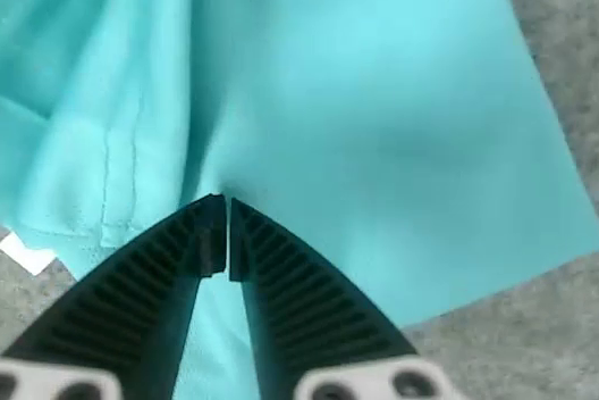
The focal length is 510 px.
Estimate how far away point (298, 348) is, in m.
0.085
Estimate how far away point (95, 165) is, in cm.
14.2
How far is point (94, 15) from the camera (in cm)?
12.8
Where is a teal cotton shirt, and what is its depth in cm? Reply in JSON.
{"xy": [280, 33], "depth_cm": 13.1}
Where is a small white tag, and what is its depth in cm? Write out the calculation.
Pixel: (34, 260)
Edge pixels: (8, 236), (47, 266)
Size in pixels = √((47 - 8)² + (266 - 236)²) = 49 px
Physical size ≈ 1.6 cm
Depth = focal length × physical size / size in pixels = 510 × 1.6 / 49 = 16.7 cm
